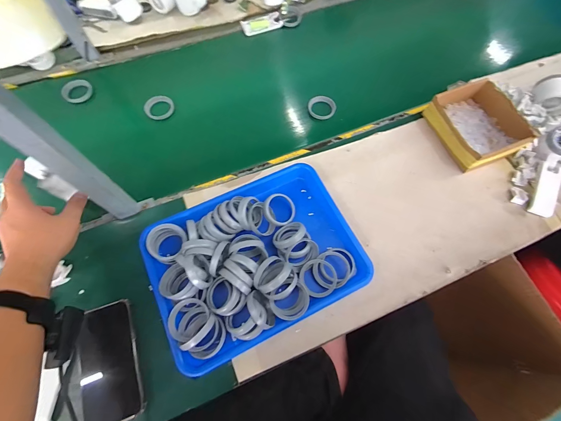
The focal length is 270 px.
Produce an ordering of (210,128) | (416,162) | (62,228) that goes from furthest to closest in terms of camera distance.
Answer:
(210,128)
(416,162)
(62,228)

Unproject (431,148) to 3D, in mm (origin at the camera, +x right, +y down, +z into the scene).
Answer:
(326, -134, 580)

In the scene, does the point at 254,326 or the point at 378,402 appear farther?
the point at 378,402

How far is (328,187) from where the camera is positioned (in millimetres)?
538

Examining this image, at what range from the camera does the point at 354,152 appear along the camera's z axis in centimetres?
56.5

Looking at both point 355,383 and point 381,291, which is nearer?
point 381,291

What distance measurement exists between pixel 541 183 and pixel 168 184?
2.881 feet

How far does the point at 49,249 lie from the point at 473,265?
2.208 ft

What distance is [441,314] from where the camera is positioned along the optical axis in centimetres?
111.9

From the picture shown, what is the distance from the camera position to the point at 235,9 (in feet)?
2.414

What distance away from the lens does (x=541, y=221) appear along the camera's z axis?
1.722ft

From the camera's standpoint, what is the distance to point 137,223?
1.608ft

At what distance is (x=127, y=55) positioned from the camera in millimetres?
683

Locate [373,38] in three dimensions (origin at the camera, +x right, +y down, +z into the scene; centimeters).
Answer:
(38.4, -71.2, 111.0)

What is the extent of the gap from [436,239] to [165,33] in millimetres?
810

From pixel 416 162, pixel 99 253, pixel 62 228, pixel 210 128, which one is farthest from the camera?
pixel 210 128

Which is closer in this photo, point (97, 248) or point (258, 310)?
point (258, 310)

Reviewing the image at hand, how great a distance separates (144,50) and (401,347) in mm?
898

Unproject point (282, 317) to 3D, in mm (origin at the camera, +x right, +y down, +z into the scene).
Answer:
(3, 163, 408)

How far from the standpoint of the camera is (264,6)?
75.5 cm

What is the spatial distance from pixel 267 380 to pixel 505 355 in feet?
2.652

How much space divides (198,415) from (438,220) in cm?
56.2

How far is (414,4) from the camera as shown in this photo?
1011mm
